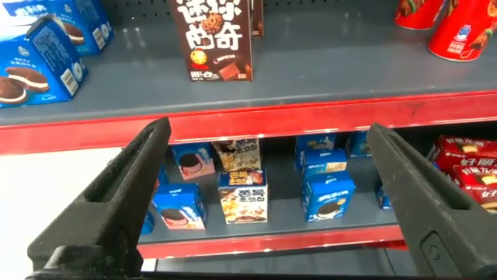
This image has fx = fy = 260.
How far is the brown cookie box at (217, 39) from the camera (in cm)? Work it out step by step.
True size ≈ 8.9 cm
Endpoints: (180, 40), (251, 39)
Size in pixels = √((251 - 180)² + (40 - 39)²) = 71 px
Distance = focal length · true size / size in pixels = 260 · 8.9 / 71 = 32.6 cm
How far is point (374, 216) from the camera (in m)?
0.659
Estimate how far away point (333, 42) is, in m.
0.432
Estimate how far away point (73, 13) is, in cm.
39.2
